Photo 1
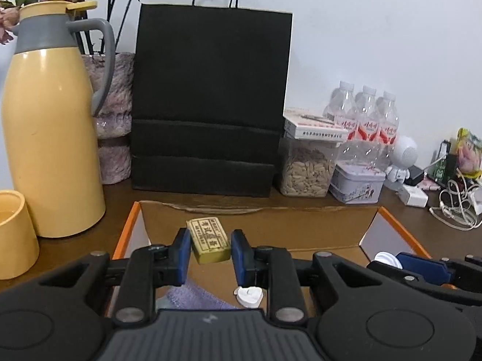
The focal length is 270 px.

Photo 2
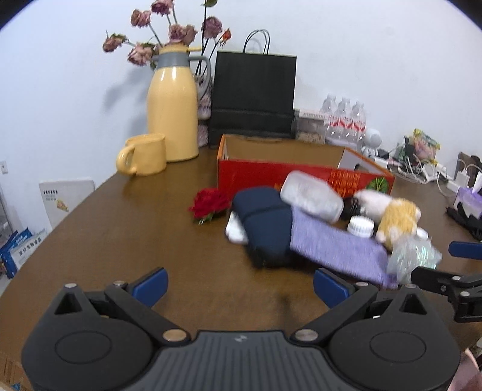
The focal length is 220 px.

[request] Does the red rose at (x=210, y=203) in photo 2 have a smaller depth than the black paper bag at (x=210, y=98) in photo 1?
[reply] yes
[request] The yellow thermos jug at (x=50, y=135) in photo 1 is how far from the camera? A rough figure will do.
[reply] 283mm
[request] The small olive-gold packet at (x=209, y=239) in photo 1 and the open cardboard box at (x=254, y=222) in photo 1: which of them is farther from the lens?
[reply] the open cardboard box
